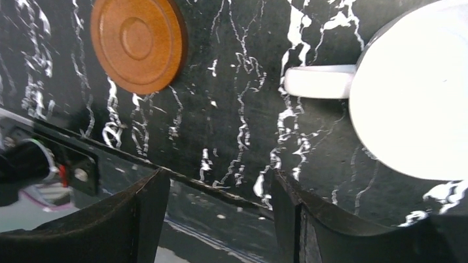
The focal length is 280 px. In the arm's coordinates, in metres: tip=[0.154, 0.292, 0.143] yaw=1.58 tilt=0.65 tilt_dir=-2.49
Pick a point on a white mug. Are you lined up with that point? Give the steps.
White mug: at (441, 106)
Spot straight below the gripper: (281, 115)
Error right in the image ≈ 0.104 m
Error up in the image ≈ 0.033 m
Image right, in the arm's axes = (cos(yaw), sin(yaw)) = (cos(1.58), sin(1.58)) = (-0.009, 1.000)
Image up, in the arm's axes = (-sin(yaw), cos(yaw)) = (-1.000, -0.009)
Move = error right × image right + error up × image up = 0.104 × (-0.009, 1.000) + 0.033 × (-1.000, -0.009) = (-0.034, 0.104) m
Goal = tip + move = (0.154, 0.292) + (-0.034, 0.104) = (0.120, 0.396) m
Length of the move = √((-0.034)² + 0.104²) = 0.109 m
Lined up (within 0.02 m)? 0.109 ≥ 0.02, so no
